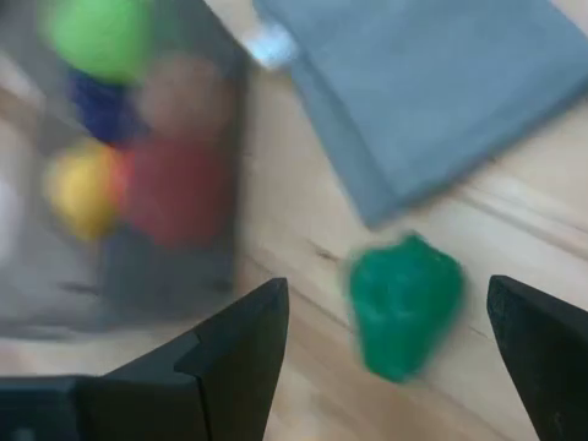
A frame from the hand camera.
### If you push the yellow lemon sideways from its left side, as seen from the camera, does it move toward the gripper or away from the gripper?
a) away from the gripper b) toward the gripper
b)

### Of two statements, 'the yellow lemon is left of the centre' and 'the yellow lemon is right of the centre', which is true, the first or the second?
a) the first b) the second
a)

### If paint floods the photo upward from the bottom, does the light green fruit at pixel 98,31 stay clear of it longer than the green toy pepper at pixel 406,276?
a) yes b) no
a)

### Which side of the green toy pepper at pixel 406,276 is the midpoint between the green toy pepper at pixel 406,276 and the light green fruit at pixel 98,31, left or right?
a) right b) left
b)

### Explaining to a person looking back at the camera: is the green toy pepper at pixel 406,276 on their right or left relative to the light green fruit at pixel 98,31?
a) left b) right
a)

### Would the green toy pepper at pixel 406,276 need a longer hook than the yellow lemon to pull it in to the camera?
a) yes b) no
b)

